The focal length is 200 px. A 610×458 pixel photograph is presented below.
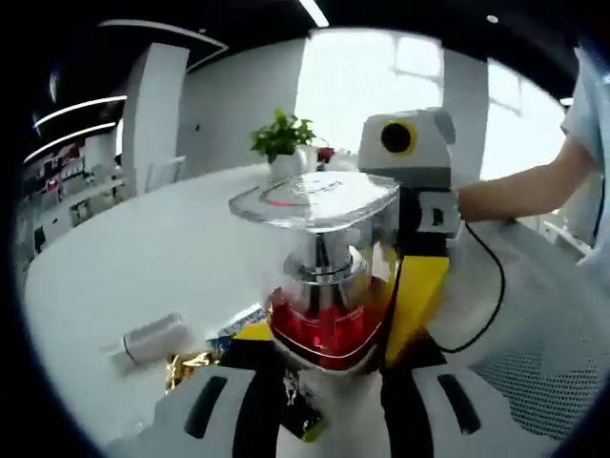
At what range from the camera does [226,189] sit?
2.505 feet

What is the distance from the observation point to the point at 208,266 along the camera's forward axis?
293 mm

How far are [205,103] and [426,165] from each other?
339.7 centimetres

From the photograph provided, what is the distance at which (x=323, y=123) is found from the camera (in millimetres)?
2147

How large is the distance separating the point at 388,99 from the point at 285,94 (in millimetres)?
1251

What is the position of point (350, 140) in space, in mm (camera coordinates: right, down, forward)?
(297, -1101, 2174)

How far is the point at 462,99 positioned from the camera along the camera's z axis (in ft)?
5.184

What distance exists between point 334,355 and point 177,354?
19.5 cm

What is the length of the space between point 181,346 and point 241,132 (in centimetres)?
281.9

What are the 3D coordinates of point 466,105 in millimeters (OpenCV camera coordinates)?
(1698, -1553, 1596)

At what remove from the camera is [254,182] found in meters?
0.885

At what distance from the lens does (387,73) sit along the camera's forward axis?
5.660ft

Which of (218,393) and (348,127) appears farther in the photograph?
(348,127)

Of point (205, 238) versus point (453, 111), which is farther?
point (453, 111)

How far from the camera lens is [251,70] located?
1930 mm

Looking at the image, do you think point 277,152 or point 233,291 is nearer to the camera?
point 233,291

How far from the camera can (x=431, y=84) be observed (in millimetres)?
1646

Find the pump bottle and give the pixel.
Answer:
(324, 286)
